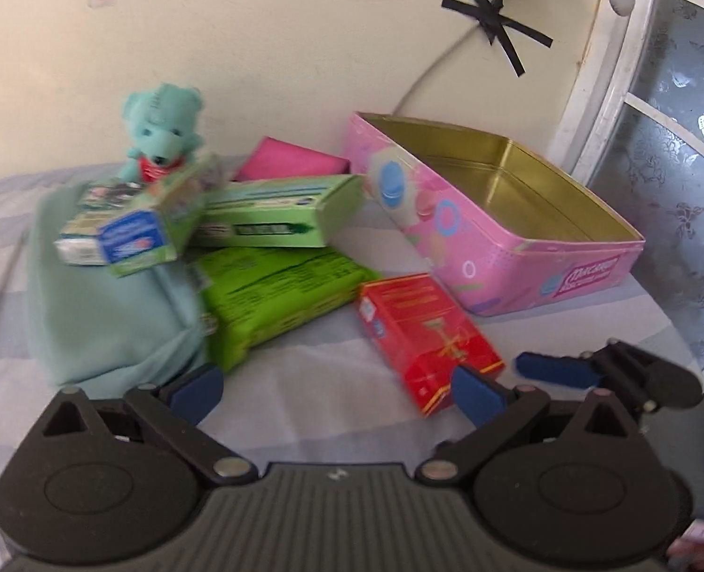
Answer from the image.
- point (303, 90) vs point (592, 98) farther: point (592, 98)
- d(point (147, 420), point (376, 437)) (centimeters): 12.4
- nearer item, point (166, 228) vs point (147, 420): point (147, 420)
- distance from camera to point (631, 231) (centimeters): 34.9
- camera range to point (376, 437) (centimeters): 16.8
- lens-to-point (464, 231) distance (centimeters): 24.9
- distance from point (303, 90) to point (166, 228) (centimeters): 32.2
